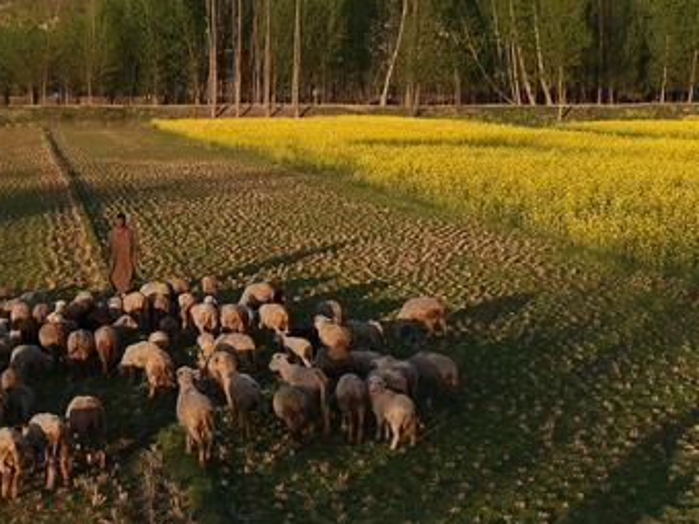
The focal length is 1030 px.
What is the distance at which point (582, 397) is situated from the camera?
39.0ft

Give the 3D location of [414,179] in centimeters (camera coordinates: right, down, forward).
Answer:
(175, -238, 3043)

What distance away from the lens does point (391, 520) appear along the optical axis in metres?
8.47

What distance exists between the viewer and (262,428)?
10519mm

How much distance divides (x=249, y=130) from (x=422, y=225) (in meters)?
33.4

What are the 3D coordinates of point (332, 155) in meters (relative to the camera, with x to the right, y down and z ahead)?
(-0.76, -4.04, 39.27)

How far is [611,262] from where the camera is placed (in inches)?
799

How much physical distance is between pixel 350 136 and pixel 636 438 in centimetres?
3871

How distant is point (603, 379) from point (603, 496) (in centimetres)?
360

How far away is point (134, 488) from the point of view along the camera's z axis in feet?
29.1

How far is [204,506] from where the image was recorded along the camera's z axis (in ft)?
27.2

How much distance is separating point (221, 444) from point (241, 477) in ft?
2.54

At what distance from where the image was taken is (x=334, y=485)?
30.2 ft

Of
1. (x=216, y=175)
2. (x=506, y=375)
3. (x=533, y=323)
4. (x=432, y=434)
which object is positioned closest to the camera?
(x=432, y=434)

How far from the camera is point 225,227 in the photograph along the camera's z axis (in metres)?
23.3

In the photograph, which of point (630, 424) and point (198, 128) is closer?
point (630, 424)

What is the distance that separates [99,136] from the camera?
57821mm

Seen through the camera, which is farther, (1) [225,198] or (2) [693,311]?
(1) [225,198]

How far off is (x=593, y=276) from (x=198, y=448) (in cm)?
1089

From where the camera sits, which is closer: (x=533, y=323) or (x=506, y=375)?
(x=506, y=375)

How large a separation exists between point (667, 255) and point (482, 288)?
174 inches

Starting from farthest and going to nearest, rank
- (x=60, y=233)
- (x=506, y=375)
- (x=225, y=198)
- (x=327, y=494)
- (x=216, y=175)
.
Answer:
(x=216, y=175) → (x=225, y=198) → (x=60, y=233) → (x=506, y=375) → (x=327, y=494)

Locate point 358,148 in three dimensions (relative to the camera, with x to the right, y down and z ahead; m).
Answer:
(0.24, -4.44, 40.96)
